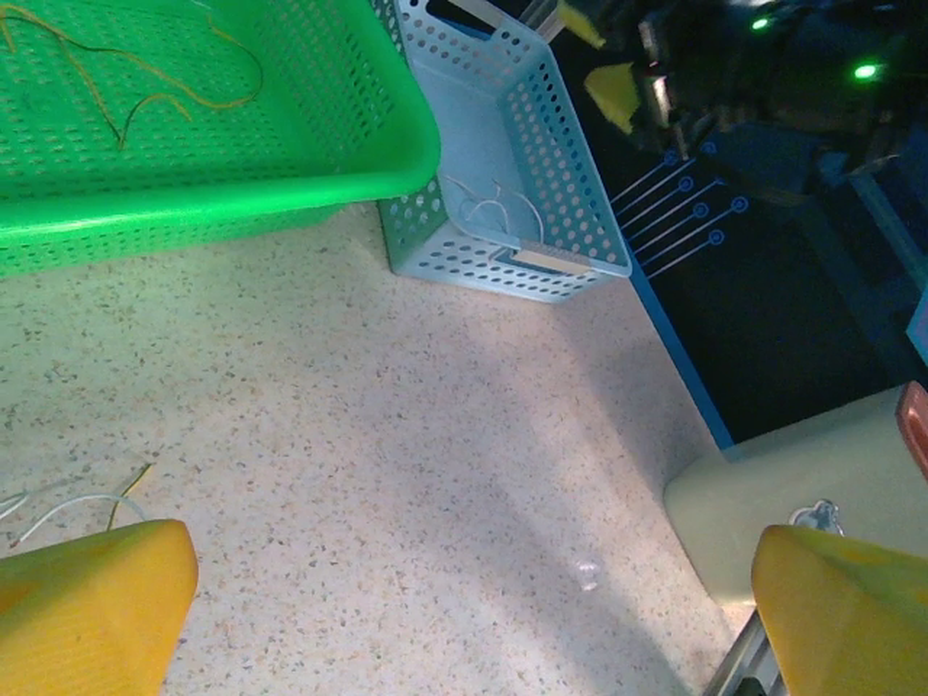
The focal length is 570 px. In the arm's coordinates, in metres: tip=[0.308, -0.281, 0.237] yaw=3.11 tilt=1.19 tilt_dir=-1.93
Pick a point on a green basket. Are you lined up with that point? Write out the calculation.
Green basket: at (337, 131)
Where the gripper would land if lowered vertically: (143, 656)
Error right in the image ≈ 0.016 m
Error up in the image ≈ 0.328 m
Image right, in the arm's axes = (cos(yaw), sin(yaw)) = (cos(3.11), sin(3.11)) = (-1.000, 0.032)
Image up, in the arm's axes = (-sin(yaw), cos(yaw)) = (-0.032, -1.000)
Move = error right × image right + error up × image up = 0.016 × (-1.000, 0.032) + 0.328 × (-0.032, -1.000) = (-0.026, -0.327) m
Target = tip + move = (0.308, -0.281) + (-0.026, -0.327) = (0.282, -0.608) m
Distance to move = √((-0.026)² + (-0.327)²) = 0.328 m
Lined up (within 0.02 m)? 0.328 ≥ 0.02, so no
